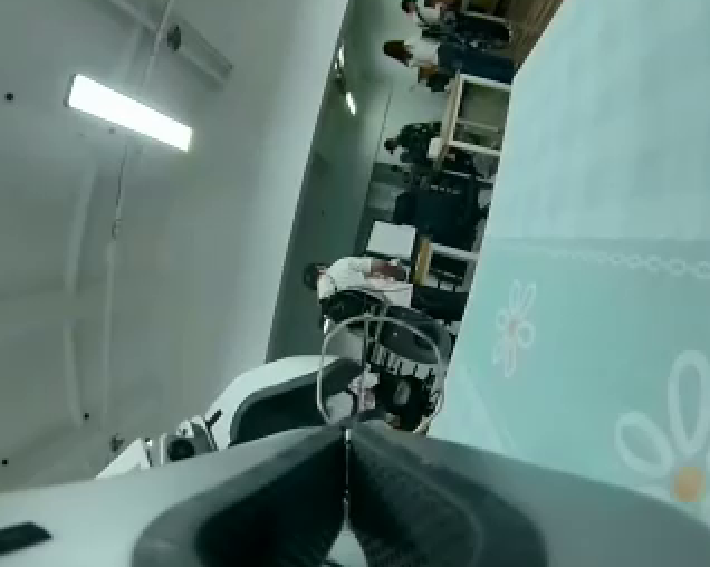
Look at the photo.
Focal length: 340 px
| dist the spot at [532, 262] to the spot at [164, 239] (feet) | 14.7 |
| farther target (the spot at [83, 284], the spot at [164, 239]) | spot at [164, 239] |
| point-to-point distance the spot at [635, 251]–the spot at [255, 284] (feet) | 13.7 |
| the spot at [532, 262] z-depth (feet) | 1.5 |
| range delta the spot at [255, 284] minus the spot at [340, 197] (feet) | -5.8 |
